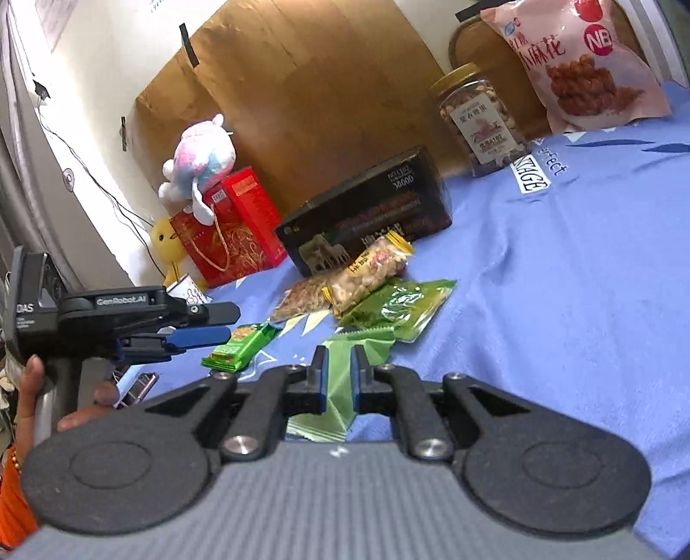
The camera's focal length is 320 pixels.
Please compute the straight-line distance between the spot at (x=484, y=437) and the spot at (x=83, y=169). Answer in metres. 1.073
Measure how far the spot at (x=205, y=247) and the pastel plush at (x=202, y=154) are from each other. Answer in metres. 0.196
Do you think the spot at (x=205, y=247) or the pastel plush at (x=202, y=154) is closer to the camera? pastel plush at (x=202, y=154)
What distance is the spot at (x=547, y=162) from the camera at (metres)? 0.282
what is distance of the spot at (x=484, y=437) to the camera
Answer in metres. 0.056
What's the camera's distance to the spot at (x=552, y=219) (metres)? 0.205
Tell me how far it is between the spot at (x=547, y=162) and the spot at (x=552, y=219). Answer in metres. 0.129
